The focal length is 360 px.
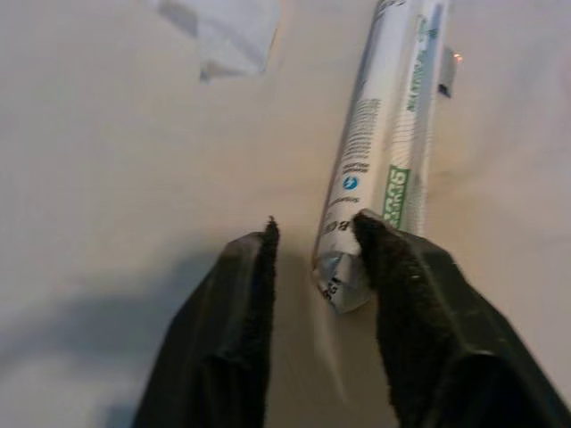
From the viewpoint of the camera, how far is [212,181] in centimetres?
11.8

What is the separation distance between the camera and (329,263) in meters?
0.106

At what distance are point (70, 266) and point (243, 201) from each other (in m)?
0.054

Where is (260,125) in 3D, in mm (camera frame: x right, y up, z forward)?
(-9, 31, 128)

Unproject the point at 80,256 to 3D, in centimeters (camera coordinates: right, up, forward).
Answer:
(-6.0, -1.3, 10.6)

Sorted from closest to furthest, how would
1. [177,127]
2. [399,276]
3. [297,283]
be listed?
[399,276] < [297,283] < [177,127]

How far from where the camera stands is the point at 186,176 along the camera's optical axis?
0.388ft

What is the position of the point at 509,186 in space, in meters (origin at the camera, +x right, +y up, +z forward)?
(0.075, 0.009, 0.120)

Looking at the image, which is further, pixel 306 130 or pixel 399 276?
pixel 306 130

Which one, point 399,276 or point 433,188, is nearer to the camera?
point 399,276

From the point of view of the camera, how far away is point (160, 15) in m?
0.145

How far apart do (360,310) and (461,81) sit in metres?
0.095

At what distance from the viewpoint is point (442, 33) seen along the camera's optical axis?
138 mm

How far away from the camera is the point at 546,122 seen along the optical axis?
12.9 cm

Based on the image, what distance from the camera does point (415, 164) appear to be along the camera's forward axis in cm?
11.6

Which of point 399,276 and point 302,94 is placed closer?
point 399,276

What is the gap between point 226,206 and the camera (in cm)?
11.5

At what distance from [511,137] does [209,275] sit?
0.115 metres

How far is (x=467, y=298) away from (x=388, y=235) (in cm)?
3.1

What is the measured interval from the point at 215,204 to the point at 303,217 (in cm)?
2.8

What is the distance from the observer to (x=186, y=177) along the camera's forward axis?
118 millimetres

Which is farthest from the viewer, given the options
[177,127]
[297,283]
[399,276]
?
[177,127]
